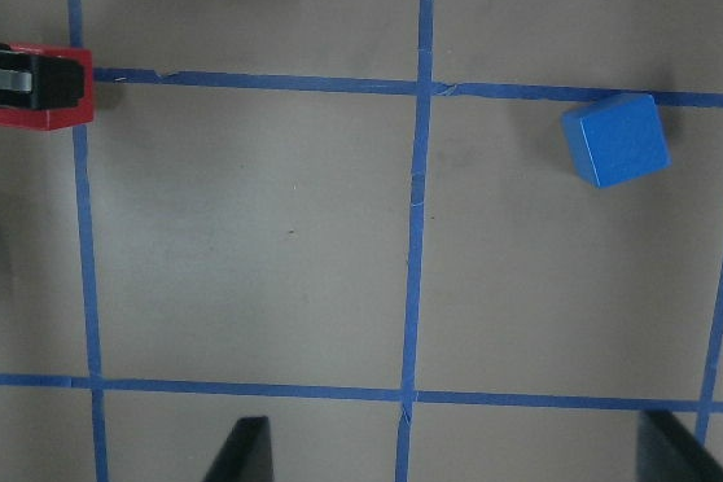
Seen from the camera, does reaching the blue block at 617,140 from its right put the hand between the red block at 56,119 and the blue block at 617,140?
no
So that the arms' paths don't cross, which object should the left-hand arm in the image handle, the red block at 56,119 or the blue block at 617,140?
the red block
